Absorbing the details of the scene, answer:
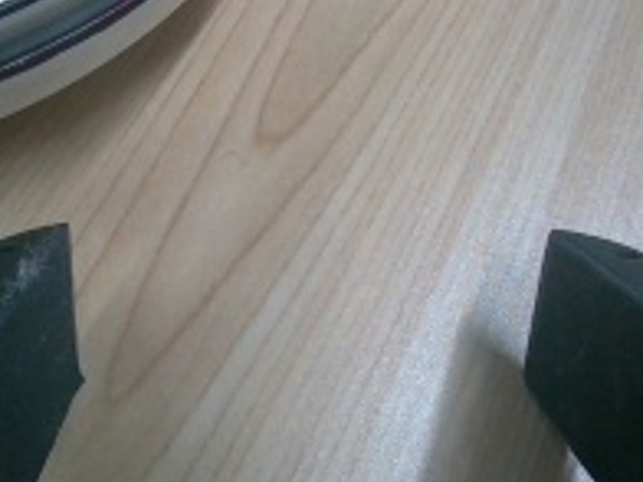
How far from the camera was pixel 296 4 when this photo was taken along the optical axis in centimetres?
13.9

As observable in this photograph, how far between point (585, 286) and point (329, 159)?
5.2 cm

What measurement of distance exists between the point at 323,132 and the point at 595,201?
0.05 meters

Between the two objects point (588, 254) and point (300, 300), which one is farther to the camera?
point (300, 300)

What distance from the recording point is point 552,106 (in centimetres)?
13.3

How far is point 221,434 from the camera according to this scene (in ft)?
0.32

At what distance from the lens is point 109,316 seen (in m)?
0.10

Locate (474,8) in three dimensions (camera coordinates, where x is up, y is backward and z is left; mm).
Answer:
(45, -143, -29)

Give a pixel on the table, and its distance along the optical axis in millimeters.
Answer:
(398, 109), 129 millimeters

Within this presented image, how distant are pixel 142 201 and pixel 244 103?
0.086 ft

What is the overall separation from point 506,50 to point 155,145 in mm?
68

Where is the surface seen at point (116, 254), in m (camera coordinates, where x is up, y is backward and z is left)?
(-0.002, -0.110, 0.032)

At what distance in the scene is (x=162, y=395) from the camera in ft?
0.33

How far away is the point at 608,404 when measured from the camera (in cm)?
7.8

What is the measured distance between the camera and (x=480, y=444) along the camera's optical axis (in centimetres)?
10.2

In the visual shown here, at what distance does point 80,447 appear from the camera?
95mm

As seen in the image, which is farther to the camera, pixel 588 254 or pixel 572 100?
pixel 572 100

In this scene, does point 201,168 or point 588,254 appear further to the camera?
point 201,168
